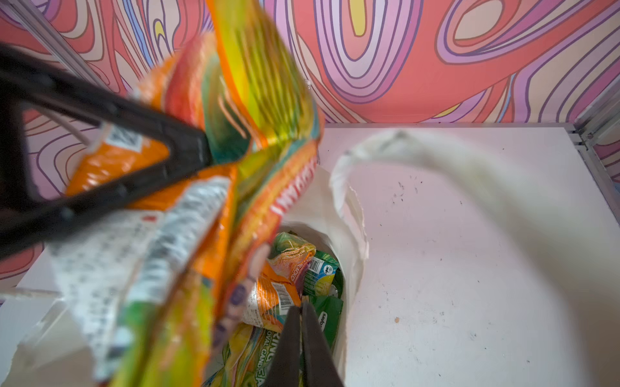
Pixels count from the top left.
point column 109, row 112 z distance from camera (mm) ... 79
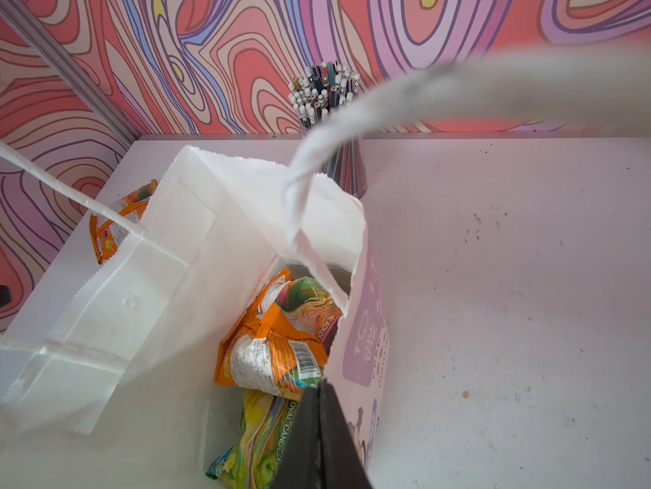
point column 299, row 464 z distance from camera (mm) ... 61
